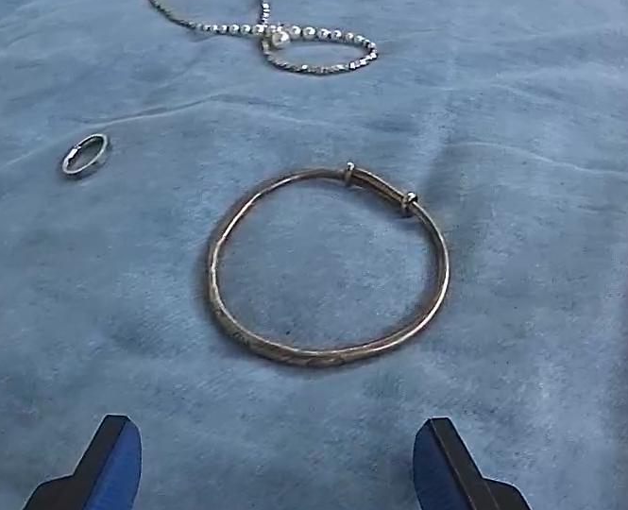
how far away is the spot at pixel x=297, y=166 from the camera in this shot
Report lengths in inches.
7.5 inches
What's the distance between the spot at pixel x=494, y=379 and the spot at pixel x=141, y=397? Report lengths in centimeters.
9.1 centimeters
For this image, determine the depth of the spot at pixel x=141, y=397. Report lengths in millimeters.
145 millimeters
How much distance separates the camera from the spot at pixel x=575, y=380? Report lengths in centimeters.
13.5 centimeters
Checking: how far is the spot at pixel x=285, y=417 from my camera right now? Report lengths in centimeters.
13.7 centimeters
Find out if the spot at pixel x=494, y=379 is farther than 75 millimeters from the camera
yep
